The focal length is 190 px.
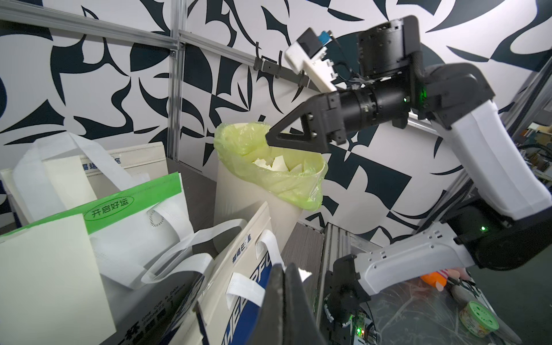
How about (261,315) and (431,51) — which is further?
(431,51)

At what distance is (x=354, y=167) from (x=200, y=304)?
0.60m

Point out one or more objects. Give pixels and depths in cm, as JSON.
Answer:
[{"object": "cream cylindrical bin", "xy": [239, 191], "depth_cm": 40.2}]

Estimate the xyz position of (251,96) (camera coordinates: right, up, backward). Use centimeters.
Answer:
(-10.8, 23.4, -69.1)

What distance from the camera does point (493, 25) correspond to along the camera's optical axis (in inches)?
17.88

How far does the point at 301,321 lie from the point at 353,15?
662mm

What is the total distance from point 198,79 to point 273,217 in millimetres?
594

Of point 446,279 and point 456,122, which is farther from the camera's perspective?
point 446,279

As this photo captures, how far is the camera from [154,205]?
0.29m

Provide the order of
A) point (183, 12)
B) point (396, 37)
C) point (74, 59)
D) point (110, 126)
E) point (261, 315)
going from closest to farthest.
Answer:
point (261, 315) < point (396, 37) < point (74, 59) < point (110, 126) < point (183, 12)

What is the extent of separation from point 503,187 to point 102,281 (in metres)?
0.53

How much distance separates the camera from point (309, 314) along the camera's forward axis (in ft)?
0.21

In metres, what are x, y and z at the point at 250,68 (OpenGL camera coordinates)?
(-0.107, 0.313, -0.659)

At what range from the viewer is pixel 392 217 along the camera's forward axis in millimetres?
695

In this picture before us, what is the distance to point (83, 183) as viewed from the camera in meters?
0.29

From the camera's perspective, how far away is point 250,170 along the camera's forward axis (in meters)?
0.37

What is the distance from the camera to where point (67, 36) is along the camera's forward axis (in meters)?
0.44

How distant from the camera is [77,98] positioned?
0.50m
